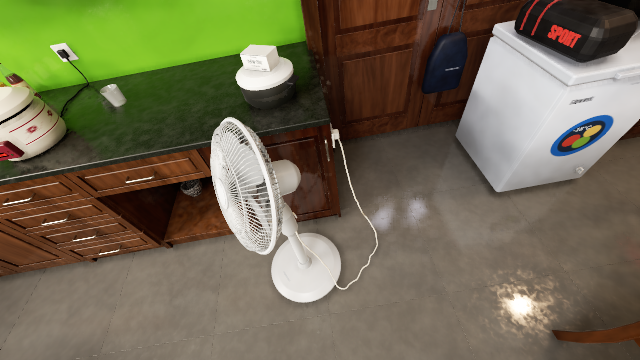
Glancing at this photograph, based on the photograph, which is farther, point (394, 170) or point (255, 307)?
point (394, 170)

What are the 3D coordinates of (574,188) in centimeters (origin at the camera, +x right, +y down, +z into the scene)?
(153.4, 5.1, 155.3)

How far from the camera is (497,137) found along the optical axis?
1463mm

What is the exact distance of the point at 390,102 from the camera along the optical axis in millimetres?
1843

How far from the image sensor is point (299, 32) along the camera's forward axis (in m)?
1.432

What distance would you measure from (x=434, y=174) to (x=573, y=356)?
3.491ft

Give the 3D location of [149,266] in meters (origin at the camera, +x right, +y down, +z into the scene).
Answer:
(-1.048, 0.532, 1.583)

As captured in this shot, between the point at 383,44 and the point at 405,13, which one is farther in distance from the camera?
the point at 383,44

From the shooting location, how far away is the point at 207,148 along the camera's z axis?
1.048 meters

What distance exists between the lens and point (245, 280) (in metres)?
1.451

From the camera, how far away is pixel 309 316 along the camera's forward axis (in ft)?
4.242

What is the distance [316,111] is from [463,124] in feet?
4.098

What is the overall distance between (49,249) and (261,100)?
1.516m

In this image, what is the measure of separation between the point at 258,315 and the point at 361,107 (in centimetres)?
145.7

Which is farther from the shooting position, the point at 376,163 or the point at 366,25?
the point at 376,163

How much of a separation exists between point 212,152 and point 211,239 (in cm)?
102.5

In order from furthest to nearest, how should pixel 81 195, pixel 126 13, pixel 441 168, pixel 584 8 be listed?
pixel 441 168, pixel 126 13, pixel 81 195, pixel 584 8

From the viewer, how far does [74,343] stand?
4.442ft

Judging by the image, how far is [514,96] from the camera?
4.230 ft

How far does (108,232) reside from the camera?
1.395 m

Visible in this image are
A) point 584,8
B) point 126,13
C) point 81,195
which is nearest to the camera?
point 584,8

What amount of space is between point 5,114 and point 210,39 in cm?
89.1

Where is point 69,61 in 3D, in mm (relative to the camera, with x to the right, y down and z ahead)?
(-1330, -629, 1368)
